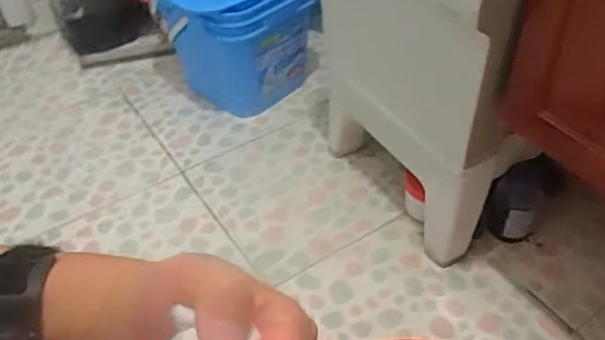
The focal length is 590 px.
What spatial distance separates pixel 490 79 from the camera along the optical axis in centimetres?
63.2

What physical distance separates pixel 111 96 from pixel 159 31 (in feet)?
0.818

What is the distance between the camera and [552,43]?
571mm

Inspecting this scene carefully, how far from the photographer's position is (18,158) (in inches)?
45.39

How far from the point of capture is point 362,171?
1.094 metres

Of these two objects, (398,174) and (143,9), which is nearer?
(398,174)

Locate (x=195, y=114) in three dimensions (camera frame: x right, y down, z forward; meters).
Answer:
(-0.217, -0.115, 1.228)

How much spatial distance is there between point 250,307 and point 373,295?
26.38 inches

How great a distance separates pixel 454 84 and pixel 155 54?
88.8cm

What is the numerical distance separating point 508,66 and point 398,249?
38.3 centimetres

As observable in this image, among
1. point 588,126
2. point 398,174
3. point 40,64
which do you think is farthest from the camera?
point 40,64

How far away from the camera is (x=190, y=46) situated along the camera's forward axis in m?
1.153

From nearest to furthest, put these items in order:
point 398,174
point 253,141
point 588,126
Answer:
point 588,126 → point 398,174 → point 253,141

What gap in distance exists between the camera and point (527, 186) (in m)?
0.949

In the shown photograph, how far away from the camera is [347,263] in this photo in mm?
922

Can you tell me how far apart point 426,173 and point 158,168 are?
523mm

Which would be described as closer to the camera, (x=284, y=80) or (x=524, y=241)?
(x=524, y=241)

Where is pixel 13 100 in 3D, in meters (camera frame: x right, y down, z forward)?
(-0.611, -0.149, 1.296)

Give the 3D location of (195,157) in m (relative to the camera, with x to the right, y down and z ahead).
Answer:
(-0.200, -0.023, 1.138)

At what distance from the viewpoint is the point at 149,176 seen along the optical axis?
1.101m

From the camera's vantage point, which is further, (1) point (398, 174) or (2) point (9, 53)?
(2) point (9, 53)

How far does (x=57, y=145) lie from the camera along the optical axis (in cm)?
117.8

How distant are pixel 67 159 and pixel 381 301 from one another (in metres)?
0.663
